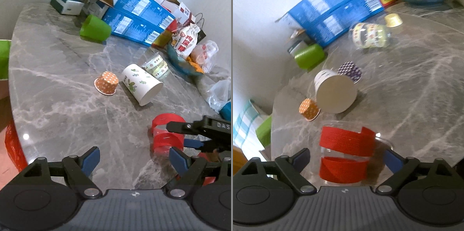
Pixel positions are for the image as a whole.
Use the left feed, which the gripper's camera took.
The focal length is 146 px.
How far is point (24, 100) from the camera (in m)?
0.173
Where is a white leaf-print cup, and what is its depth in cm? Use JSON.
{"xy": [142, 84], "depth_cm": 29.0}
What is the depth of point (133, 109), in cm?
30.7
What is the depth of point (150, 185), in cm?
22.3
